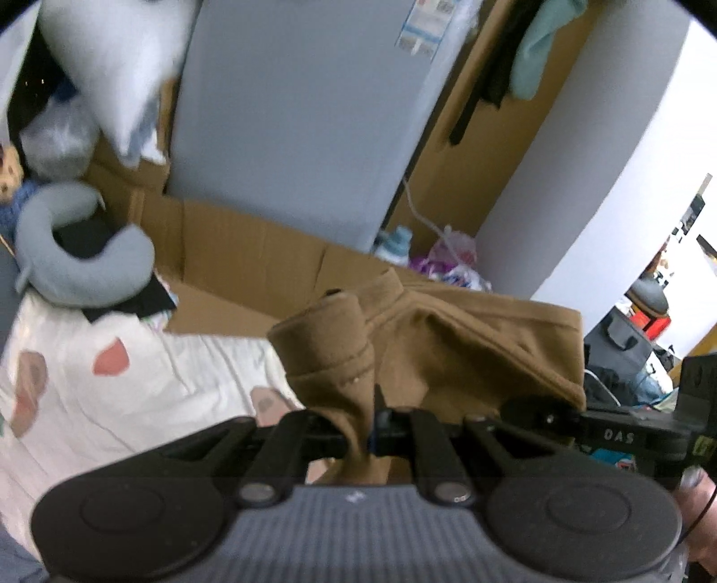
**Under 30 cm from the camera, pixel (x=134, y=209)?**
no

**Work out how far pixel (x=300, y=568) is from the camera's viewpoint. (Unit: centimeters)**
3.7 cm

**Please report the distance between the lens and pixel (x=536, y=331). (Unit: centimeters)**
19.8 cm

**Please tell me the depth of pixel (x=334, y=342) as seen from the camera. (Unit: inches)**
3.8 in

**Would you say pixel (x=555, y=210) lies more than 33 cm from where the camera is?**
yes

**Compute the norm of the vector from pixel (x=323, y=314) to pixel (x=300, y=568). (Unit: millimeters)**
69 mm

